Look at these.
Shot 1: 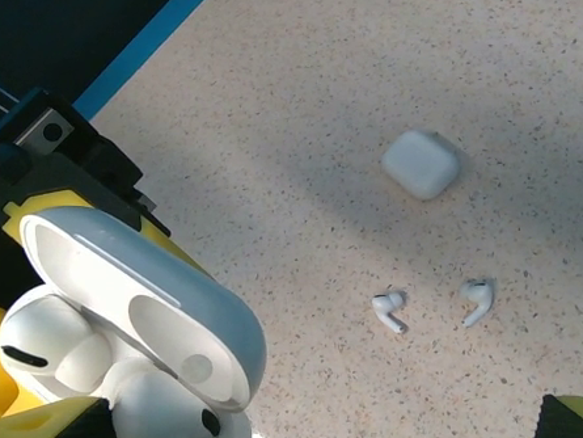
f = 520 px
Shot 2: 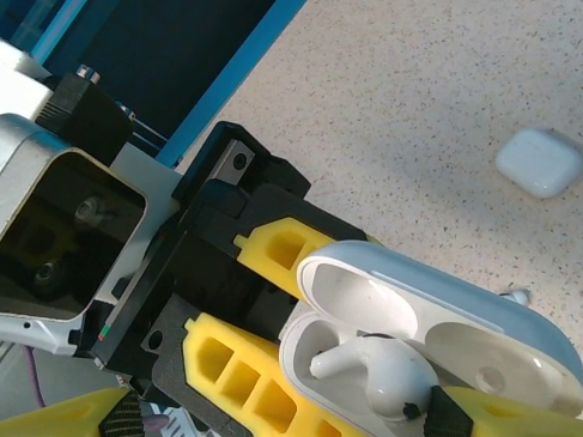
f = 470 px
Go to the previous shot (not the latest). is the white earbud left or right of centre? right
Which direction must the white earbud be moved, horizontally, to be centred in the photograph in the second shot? left
